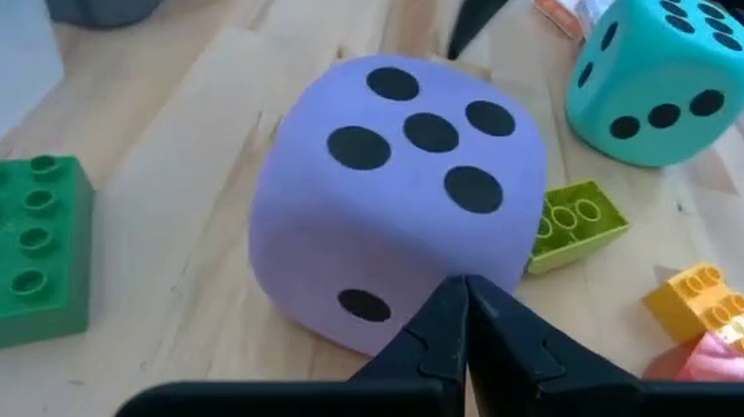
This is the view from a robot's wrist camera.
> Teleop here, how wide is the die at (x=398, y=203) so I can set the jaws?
That'd be about 3 in.
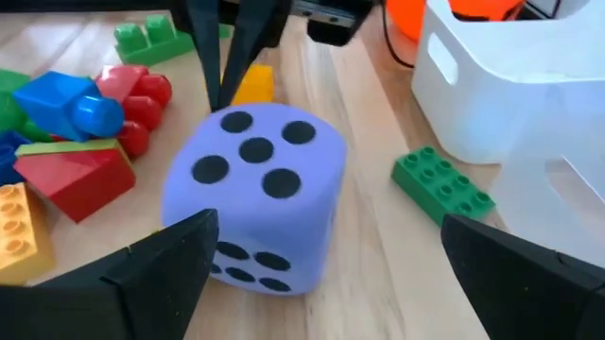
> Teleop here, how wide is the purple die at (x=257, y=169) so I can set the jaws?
That'd be about 3 in.
